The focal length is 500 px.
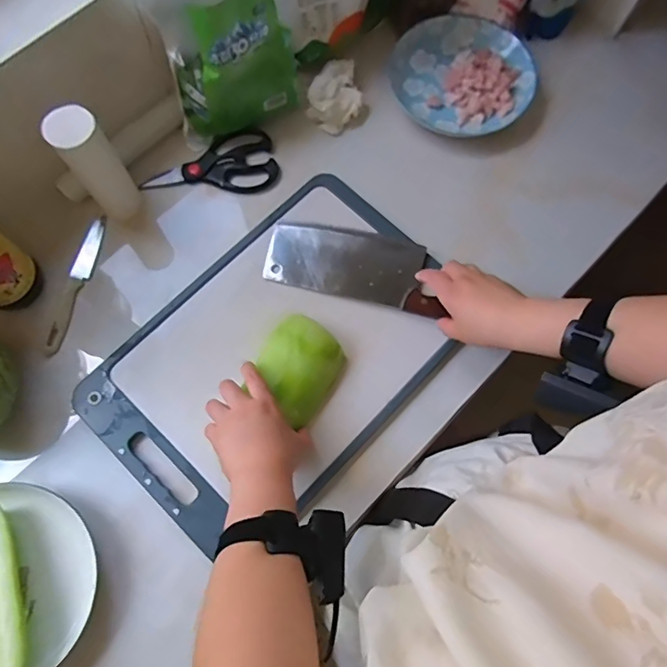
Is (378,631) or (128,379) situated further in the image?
(128,379)

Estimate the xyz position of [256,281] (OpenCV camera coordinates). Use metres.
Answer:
(-0.095, -0.064, 0.615)

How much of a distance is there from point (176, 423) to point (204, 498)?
9.0 centimetres

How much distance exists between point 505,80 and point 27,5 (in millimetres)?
582

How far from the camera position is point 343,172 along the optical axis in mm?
673

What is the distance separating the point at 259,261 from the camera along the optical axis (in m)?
0.624

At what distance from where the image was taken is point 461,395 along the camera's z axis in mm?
590

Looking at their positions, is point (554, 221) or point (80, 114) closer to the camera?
point (80, 114)

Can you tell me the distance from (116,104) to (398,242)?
41.9 cm

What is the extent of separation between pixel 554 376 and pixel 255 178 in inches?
17.52

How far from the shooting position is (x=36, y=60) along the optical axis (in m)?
0.611

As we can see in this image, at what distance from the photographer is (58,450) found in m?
0.565

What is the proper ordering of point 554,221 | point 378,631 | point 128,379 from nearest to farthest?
point 378,631 < point 128,379 < point 554,221

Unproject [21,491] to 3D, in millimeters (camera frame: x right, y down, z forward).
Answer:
(-323, 164, 504)

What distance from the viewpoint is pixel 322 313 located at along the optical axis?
1.973ft

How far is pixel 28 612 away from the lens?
1.585 feet

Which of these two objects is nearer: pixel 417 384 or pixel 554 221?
pixel 417 384

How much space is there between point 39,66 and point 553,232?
69.3cm

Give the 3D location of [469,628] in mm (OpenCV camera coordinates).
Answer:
(53, 116, 191)

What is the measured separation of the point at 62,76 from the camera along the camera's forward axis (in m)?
0.632

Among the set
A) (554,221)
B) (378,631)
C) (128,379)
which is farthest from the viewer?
(554,221)

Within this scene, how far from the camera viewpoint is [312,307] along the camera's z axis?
1.981ft

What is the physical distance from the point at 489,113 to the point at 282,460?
1.822 ft
